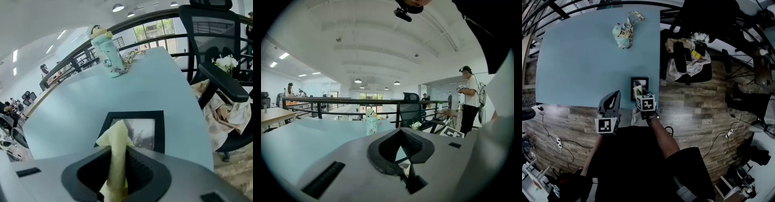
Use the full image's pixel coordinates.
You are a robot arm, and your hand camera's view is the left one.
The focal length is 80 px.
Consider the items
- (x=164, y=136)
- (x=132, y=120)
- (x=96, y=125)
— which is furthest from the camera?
(x=96, y=125)

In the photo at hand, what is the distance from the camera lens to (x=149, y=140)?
4.57 inches

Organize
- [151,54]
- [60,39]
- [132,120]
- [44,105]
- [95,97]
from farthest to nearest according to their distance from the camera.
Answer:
1. [60,39]
2. [44,105]
3. [151,54]
4. [95,97]
5. [132,120]

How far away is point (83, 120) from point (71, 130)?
0.151 ft

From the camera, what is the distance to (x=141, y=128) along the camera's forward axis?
0.135 m

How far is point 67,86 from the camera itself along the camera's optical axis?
21.53 inches

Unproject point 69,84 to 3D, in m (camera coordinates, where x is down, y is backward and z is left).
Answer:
(-0.148, -0.597, 0.481)

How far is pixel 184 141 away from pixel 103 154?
11.5 cm

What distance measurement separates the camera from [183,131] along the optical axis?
0.376ft

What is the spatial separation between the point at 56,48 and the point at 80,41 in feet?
5.362

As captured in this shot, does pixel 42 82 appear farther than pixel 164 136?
Yes

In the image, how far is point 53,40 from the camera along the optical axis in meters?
3.145

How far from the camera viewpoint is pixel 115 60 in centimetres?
29.2

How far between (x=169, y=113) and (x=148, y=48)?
0.582m

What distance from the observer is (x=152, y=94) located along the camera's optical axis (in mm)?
199

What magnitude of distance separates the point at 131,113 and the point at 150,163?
10.6 cm

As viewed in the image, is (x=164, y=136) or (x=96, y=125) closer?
(x=164, y=136)

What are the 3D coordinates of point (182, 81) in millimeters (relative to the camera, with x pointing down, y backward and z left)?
(-51, -198, -149)

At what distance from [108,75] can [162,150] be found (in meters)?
0.368

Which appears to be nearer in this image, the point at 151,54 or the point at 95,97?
the point at 95,97

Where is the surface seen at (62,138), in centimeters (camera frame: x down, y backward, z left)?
(10.3, -17.3, 17.2)

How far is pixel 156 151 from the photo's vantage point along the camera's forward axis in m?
0.100

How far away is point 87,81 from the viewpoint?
44.4 cm
